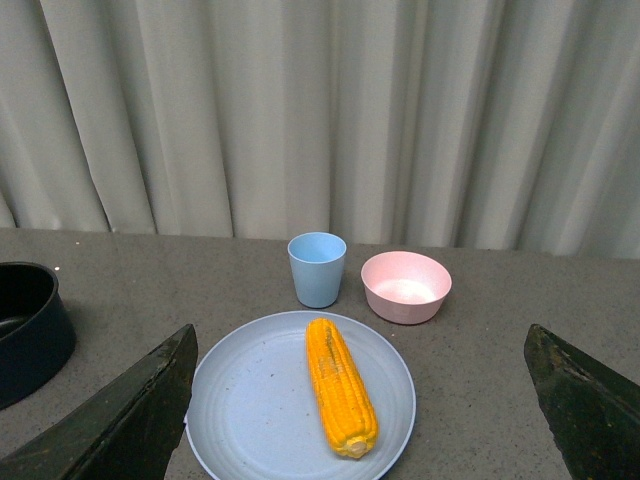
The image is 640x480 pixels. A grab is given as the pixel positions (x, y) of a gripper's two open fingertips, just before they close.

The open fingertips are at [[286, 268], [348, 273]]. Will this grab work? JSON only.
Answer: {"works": true}

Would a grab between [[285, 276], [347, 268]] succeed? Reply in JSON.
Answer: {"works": true}

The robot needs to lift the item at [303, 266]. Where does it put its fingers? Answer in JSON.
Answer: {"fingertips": [[285, 277], [349, 276]]}

